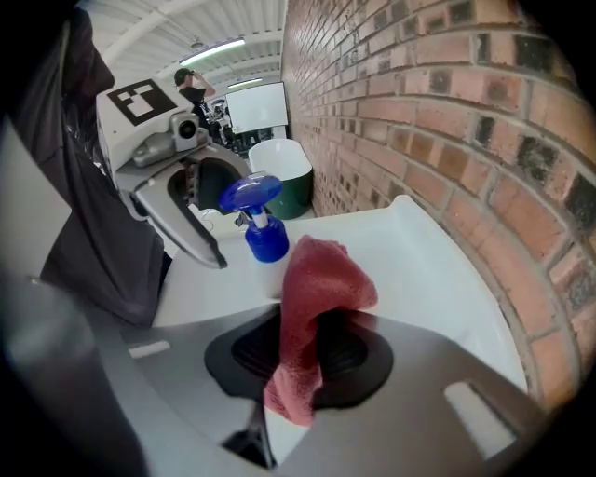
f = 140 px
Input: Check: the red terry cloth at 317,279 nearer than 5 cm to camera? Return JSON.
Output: {"value": false}
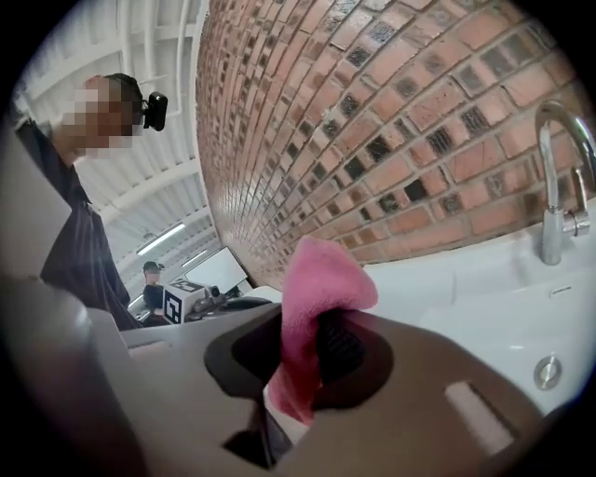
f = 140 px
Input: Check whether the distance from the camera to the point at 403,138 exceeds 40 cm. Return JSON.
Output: {"value": false}
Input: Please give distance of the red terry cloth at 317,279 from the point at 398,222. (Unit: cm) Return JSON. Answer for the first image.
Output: {"value_cm": 26.1}
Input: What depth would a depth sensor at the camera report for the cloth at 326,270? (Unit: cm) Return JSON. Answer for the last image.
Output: {"value_cm": 8.6}
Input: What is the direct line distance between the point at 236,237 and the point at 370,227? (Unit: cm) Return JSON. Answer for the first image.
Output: {"value_cm": 27.6}
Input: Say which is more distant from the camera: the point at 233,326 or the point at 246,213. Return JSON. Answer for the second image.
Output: {"value": "point at 246,213"}
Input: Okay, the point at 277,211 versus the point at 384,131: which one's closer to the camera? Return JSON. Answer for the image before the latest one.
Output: {"value": "point at 384,131"}
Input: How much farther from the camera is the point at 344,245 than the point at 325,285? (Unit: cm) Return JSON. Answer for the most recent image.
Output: {"value_cm": 42.4}
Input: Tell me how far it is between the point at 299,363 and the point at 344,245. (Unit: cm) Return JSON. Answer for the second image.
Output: {"value_cm": 45.6}
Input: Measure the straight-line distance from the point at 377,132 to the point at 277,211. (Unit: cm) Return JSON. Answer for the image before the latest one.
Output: {"value_cm": 125.9}
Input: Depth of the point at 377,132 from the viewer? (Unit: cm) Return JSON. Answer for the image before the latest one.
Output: {"value_cm": 30.0}
